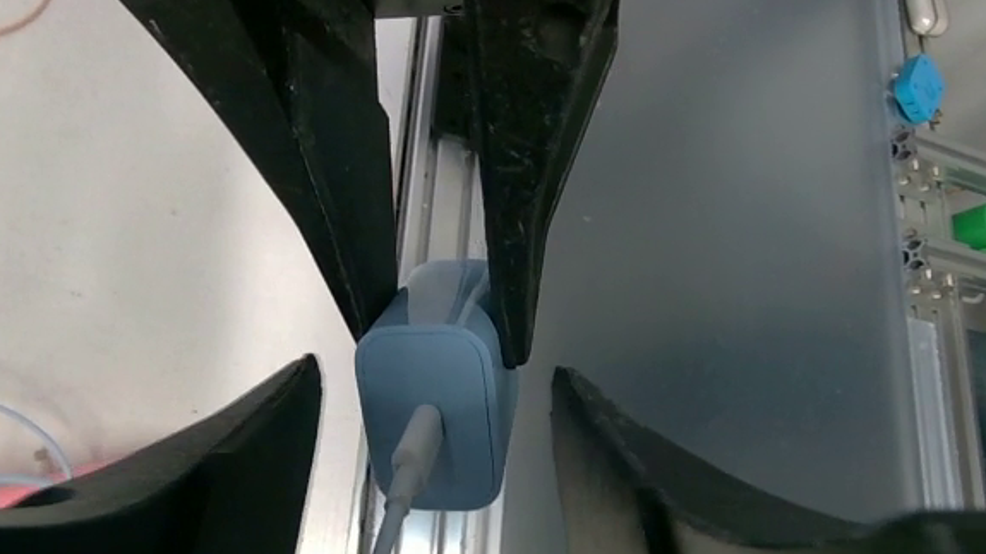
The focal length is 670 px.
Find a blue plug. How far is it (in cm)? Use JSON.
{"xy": [432, 354], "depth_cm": 12.7}
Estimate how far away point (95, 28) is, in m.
0.432
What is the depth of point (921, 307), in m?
0.649
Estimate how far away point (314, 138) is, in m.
0.113
